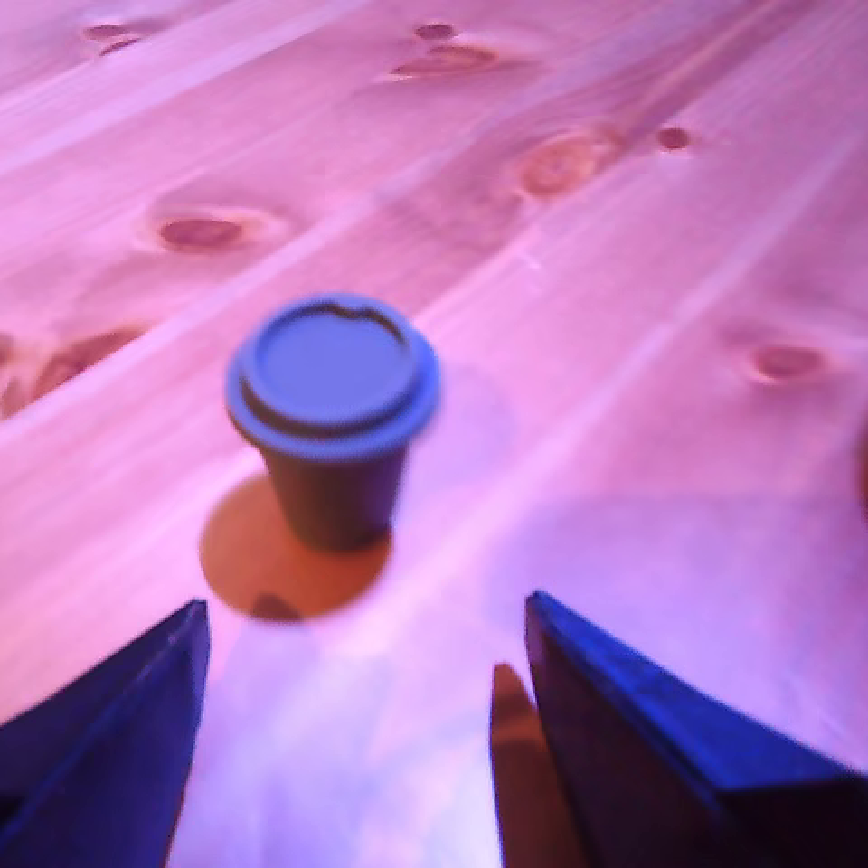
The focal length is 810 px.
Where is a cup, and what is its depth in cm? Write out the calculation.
Location: (331, 389)
Endpoints: (265, 458), (436, 364)
Span in pixels = √((436 − 265)² + (458 − 364)²) = 195 px
True span ≈ 3.2 cm
Distance = focal length × true span ÷ span in pixels = 810 × 3.2 ÷ 195 = 13.3 cm
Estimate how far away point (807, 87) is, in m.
0.277
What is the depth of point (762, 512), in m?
0.161
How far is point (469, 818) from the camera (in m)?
0.125
